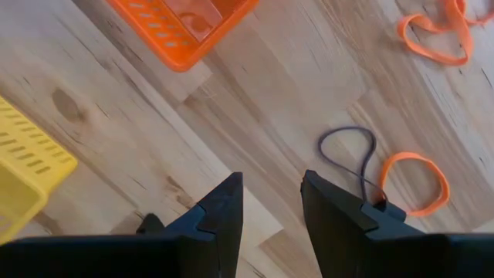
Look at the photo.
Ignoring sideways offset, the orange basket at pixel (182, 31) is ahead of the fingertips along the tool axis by 9.7 cm.
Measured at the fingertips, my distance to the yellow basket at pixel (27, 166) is 17.1 cm.
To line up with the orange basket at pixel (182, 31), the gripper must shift left.
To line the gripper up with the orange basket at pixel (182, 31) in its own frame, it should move 6.0 cm left and 6.5 cm up.
